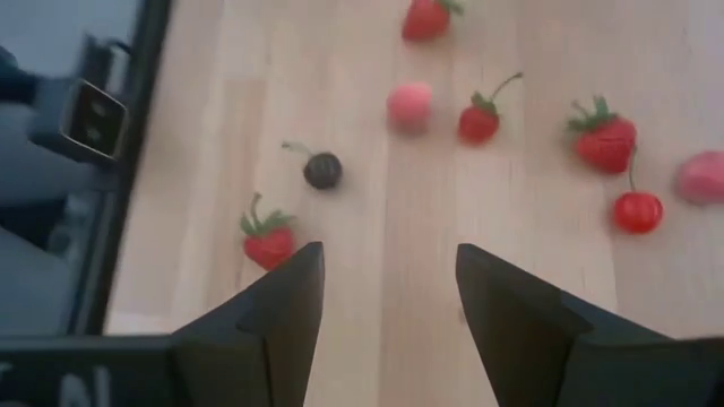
<question>If the photo were rotated 180 degrees, would the pink fruit @ (699, 179) be to the right or left of the small red strawberry @ (479, 124)?
A) left B) right</question>
<answer>A</answer>
<question>To bring the pink fruit @ (699, 179) within the gripper's grasp, should the gripper travel toward the camera image's left side?
A) no B) yes</question>
<answer>A</answer>
<question>Compared with the right side of the image, does the left side show less or more of the small red strawberry @ (479, 124)?
A) more B) less</question>
<answer>B</answer>
